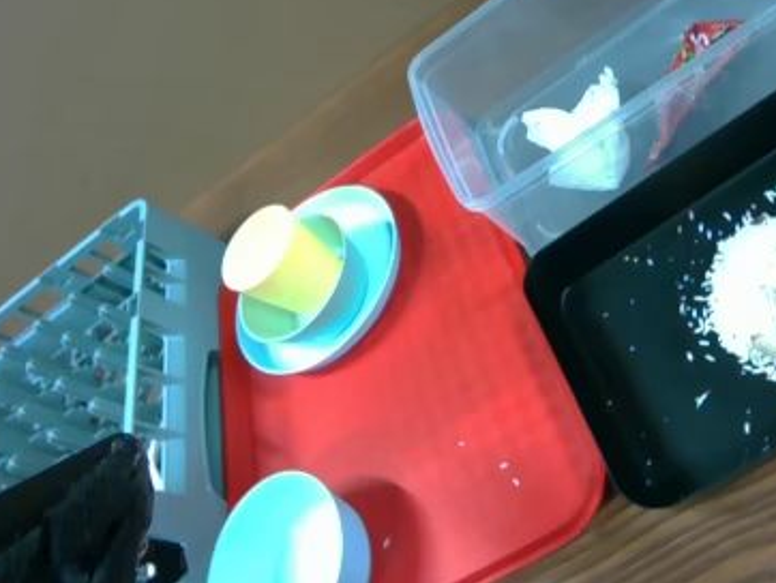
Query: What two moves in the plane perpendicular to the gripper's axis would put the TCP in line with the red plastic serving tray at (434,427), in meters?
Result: 0.036 m left / 0.269 m down
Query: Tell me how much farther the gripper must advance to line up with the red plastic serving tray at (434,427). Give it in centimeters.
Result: 31.1 cm
